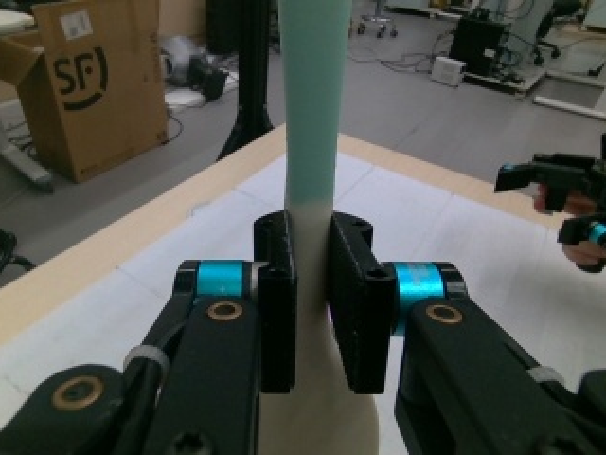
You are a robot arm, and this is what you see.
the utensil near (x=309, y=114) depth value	8 cm
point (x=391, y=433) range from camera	33 cm
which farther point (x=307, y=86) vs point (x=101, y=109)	point (x=101, y=109)
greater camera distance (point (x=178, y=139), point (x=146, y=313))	point (x=178, y=139)
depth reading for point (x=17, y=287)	40 cm
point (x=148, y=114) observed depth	184 cm
